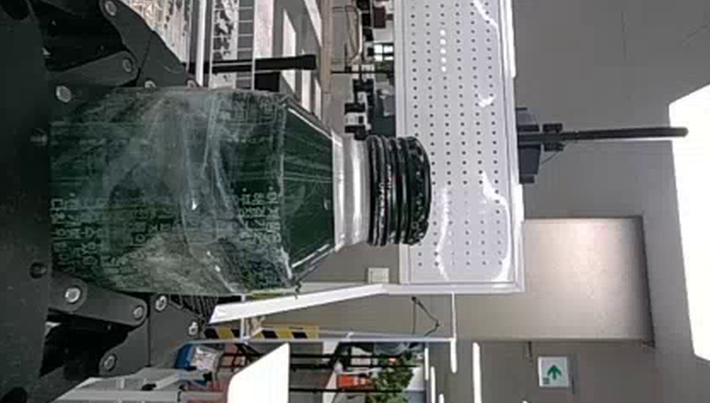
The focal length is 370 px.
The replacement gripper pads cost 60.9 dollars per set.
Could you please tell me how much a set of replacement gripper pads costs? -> A set of replacement gripper pads costs 60.9 dollars.
Can you tell how far pixel <231, 243> is from the camera? (Unit: centimeters) No need to be exact. Say it as you would aloud. -> Nine centimetres.
Could you estimate how far the dark green bottle at pixel <207, 246> is from the camera? (Unit: centimeters) No need to be exact. Say it as you would aloud. -> Nine centimetres.
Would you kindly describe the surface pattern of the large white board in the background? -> It is covered with rows of small dark holes.
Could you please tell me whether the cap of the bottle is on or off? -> The cap is on the bottle.
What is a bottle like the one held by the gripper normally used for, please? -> Holding a drink.
